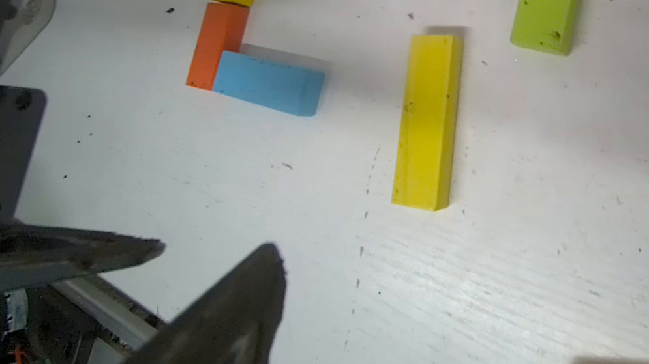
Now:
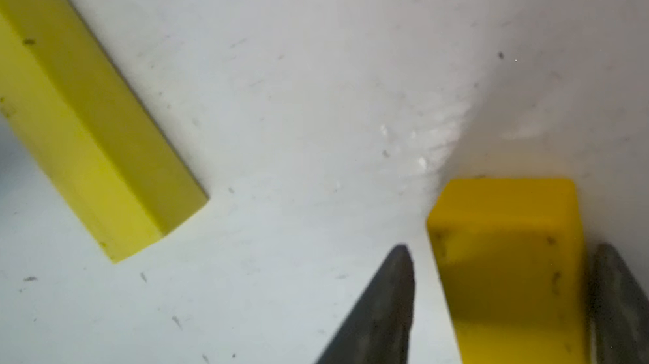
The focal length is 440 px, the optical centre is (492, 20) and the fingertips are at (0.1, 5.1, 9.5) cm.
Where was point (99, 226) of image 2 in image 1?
[404, 181]
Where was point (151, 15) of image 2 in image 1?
[493, 118]
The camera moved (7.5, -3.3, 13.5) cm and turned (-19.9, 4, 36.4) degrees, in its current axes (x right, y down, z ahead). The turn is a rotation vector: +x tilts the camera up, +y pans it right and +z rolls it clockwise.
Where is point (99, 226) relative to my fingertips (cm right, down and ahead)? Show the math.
Same point in image 1: (404, 181)
Lens distortion: small
Without the rotation = (404, 181) rotated by (19.9, -4, -36.4) degrees = (442, 60)
Disparity in x = 442 - 99 = 343 px
Pixels from centre = 442 - 492 = -50 px
Depth = (focal length · move right - pixels from centre · move ahead) / disparity = (440 · 7.5 - (-50) · 13.5) / 343 = (3300 - (-675)) / 343 = 3975 / 343 = 11.6 cm
Right of the camera ≈ -10.4 cm
Down from the camera ≈ 5.1 cm
From the fingertips = (right, down, depth) - fingertips = (-10.4, 5.1, 11.6) - (0.1, 5.1, 9.5) = (-10.5, 0.0, 2.1) cm
Is that point where the fingertips would close? no
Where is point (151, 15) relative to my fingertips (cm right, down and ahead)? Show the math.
Same point in image 1: (493, 118)
Lens distortion: small
Without the rotation = (493, 118) rotated by (19.9, -4, -36.4) degrees = (474, -37)
Disparity in x = 474 - 151 = 323 px
Pixels from centre = 474 - 492 = -18 px
Depth = (focal length · move right - pixels from centre · move ahead) / disparity = (440 · 7.5 - (-18) · 13.5) / 323 = (3300 - (-243)) / 323 = 3543 / 323 = 11.0 cm
Right of the camera = (x - centre x) · depth / focal length = (151 - 492) · 11.0 / 440 = -8.5 cm
Down from the camera = (y - centre y) · depth / focal length = (15 - 20) · 11.0 / 440 = -0.1 cm
From the fingertips = (right, down, depth) - fingertips = (-8.5, -0.1, 11.0) - (0.1, 5.1, 9.5) = (-8.6, -5.2, 1.5) cm
Is that point where the fingertips would close? no
